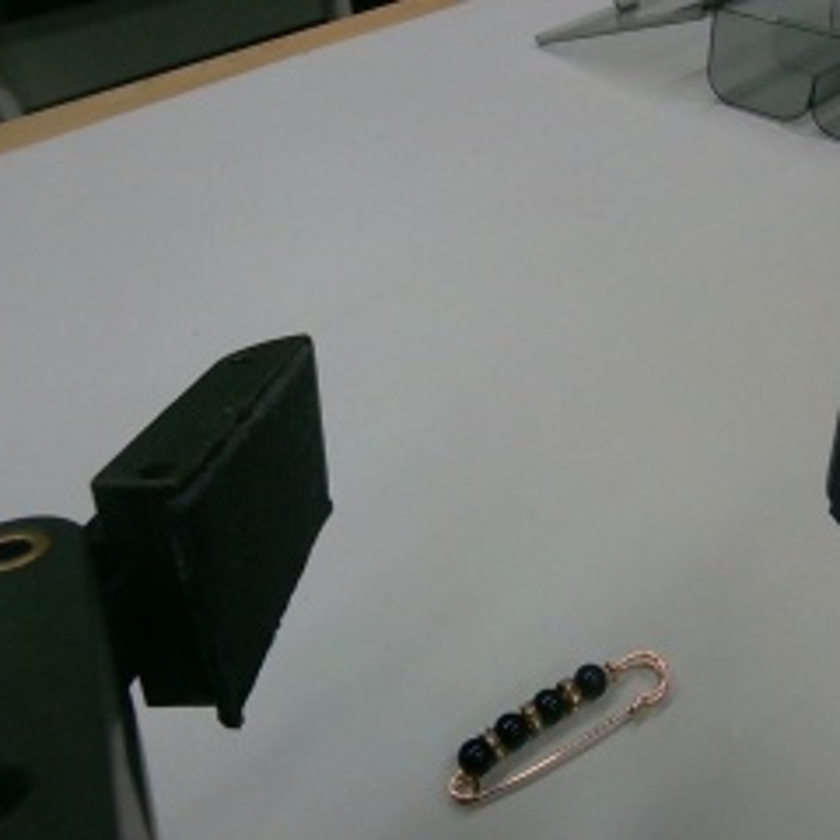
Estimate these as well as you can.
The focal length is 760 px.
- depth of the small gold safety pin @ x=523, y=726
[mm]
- Roughly 166 millimetres.
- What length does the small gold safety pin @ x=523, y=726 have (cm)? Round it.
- I'd say 6 centimetres.
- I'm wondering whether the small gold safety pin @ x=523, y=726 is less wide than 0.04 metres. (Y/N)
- Y.
